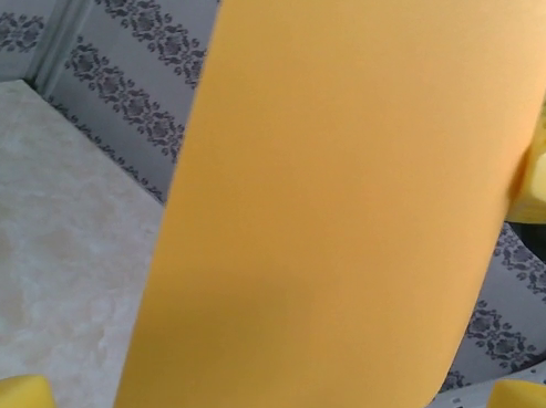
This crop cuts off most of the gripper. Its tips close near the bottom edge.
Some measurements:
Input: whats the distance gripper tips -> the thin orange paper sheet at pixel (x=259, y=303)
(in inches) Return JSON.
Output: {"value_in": 0.9}
